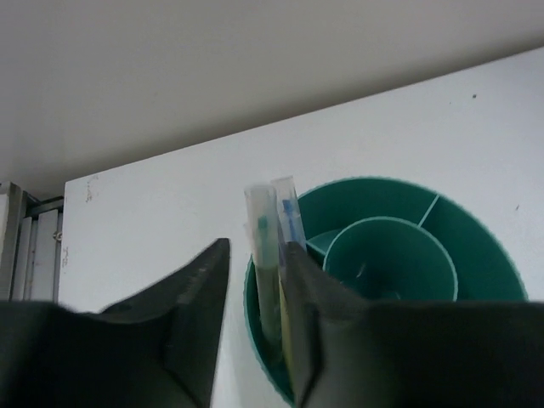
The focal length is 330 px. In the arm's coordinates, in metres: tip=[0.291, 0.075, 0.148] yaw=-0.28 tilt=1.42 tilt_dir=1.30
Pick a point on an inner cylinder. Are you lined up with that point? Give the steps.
Inner cylinder: at (391, 255)
Where the gripper would land, going straight down: (273, 317)
Error right in the image ≈ 0.076 m
Error up in the image ≈ 0.016 m
Image right, in the arm's axes = (cos(yaw), sin(yaw)) = (cos(-0.28), sin(-0.28)) = (0.961, -0.276)
Image up, in the arm's axes = (-sin(yaw), cos(yaw)) = (0.276, 0.961)
Move = error right · image right + error up · image up = 0.076 · (0.961, -0.276) + 0.016 · (0.276, 0.961) = (0.077, -0.006) m
Goal = tip + move = (0.291, 0.075) + (0.077, -0.006) = (0.368, 0.069) m
Length of the move = √(0.077² + (-0.006)²) = 0.077 m
Lined up (within 0.02 m)? 0.077 ≥ 0.02, so no
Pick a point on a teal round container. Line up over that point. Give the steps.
Teal round container: at (476, 246)
Where the gripper would land, going straight down: (273, 317)
Error right in the image ≈ 0.126 m
Error up in the image ≈ 0.020 m
Image right, in the arm's axes = (cos(yaw), sin(yaw)) = (cos(-0.28), sin(-0.28)) = (0.961, -0.276)
Image up, in the arm's axes = (-sin(yaw), cos(yaw)) = (0.276, 0.961)
Move = error right · image right + error up · image up = 0.126 · (0.961, -0.276) + 0.020 · (0.276, 0.961) = (0.127, -0.016) m
Goal = tip + move = (0.291, 0.075) + (0.127, -0.016) = (0.418, 0.059) m
Length of the move = √(0.127² + (-0.016)²) = 0.128 m
Already lined up (within 0.02 m)? 0.128 ≥ 0.02, so no
